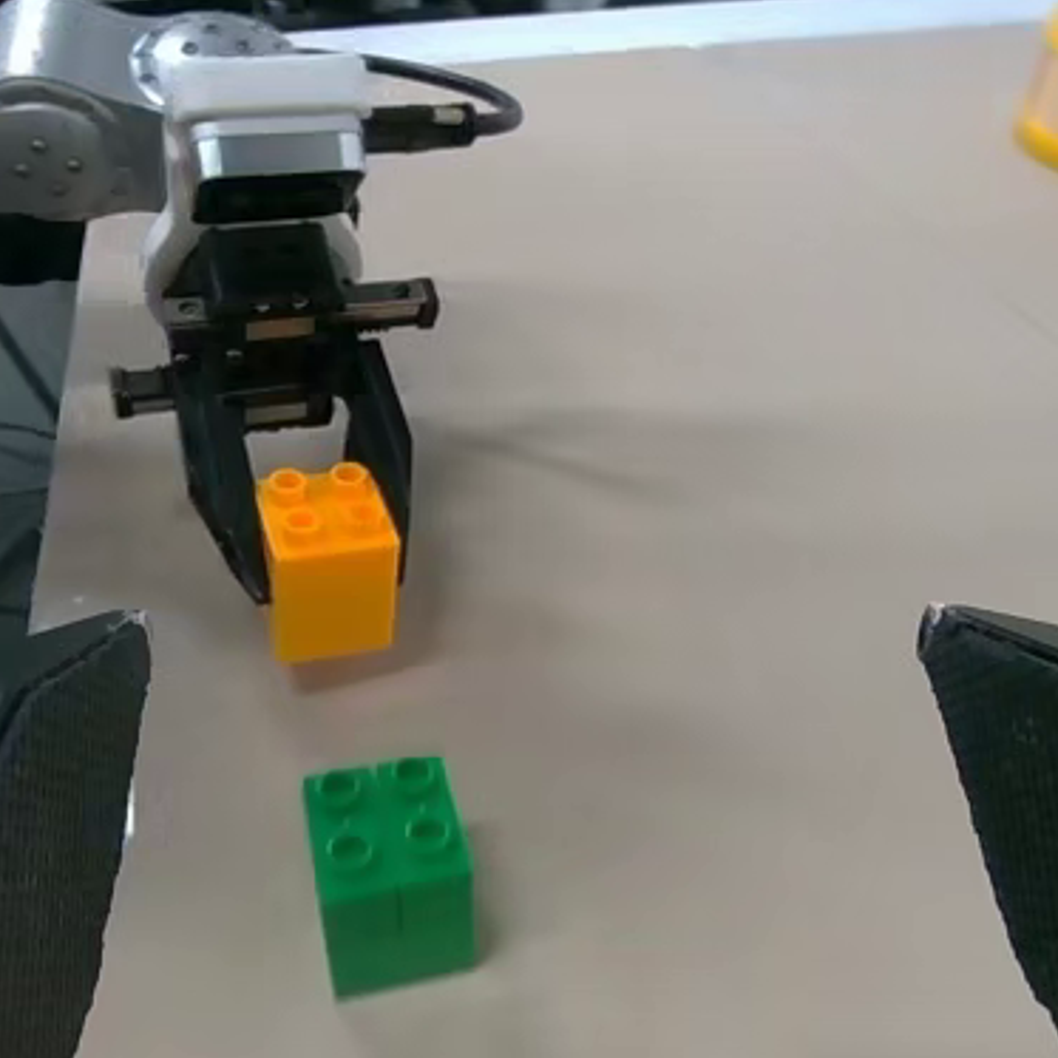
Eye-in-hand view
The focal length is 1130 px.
Prompt: How long do you think the orange-yellow cube is, in m? Tell me briefly.
Response: Roughly 0.046 m.

Prompt: Depth to the orange-yellow cube, please. Measure in m. Answer in a sentence.
Response: I'd estimate 0.276 m.

Prompt: Before I pick it up, is the orange-yellow cube wider than 0.01 m?
Response: yes

